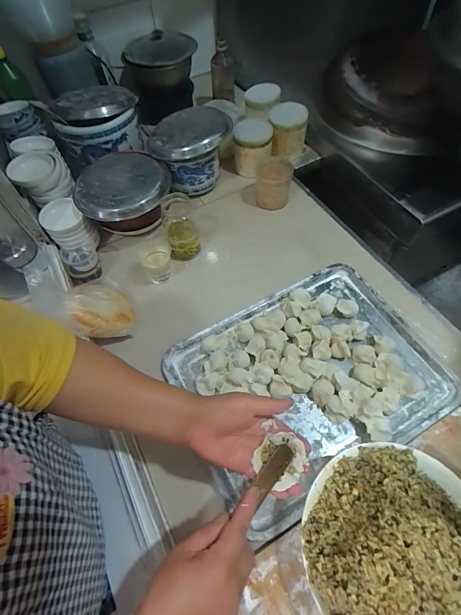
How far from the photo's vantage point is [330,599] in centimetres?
32.6

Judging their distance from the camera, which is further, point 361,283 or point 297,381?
point 361,283

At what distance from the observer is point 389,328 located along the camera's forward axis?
0.61 metres

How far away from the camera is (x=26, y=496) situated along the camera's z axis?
0.24m

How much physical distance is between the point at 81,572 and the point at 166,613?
0.358 feet

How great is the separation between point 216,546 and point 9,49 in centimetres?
100.1

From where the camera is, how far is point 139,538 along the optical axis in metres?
0.41

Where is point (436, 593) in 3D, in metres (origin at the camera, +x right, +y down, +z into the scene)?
(0.186, 0.258, 0.287)

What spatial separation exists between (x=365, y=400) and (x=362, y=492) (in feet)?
0.51

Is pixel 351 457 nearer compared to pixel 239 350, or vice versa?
pixel 351 457

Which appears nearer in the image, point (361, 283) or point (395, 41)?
point (361, 283)

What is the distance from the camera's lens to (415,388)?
528 mm

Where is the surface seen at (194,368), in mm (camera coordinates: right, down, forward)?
(-66, 110, 576)

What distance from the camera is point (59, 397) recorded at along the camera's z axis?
0.34 metres

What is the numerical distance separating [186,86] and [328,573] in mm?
1084

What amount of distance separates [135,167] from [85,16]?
1.470ft

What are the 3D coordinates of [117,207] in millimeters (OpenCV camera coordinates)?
(-220, -195, 623)

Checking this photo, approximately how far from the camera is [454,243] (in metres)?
0.99

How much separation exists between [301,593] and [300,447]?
18.4 centimetres

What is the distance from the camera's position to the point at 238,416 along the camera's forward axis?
35.9 cm

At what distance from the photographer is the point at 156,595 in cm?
27.8

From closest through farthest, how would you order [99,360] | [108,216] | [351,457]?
1. [99,360]
2. [351,457]
3. [108,216]

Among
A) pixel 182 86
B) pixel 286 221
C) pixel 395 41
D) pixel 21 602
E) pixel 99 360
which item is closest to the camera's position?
pixel 21 602
